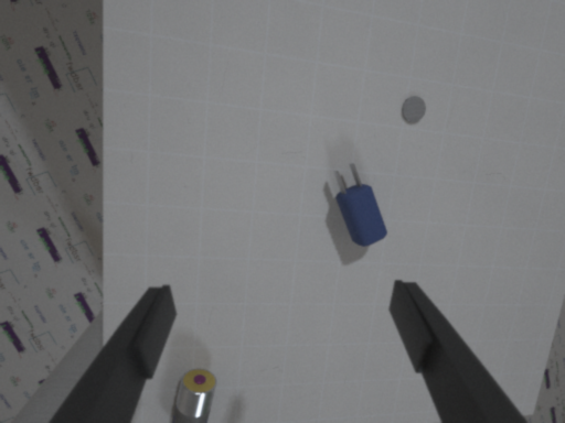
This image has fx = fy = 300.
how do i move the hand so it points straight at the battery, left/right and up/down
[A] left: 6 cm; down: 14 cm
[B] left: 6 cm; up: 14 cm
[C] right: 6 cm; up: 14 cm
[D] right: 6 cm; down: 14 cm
A
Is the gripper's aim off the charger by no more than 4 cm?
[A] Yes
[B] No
B
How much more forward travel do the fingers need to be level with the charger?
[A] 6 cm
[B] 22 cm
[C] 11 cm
C
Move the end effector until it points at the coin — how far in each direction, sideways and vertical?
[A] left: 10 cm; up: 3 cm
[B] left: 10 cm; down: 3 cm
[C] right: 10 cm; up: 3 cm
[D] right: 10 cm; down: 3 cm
C
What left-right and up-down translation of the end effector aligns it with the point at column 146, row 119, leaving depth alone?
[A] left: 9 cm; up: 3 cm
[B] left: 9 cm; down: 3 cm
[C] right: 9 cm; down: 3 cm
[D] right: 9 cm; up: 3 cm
A
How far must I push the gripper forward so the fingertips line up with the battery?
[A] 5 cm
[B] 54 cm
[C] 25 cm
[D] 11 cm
A
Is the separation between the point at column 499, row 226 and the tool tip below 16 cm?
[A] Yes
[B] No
B
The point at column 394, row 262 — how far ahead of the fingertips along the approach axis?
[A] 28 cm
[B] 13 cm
B
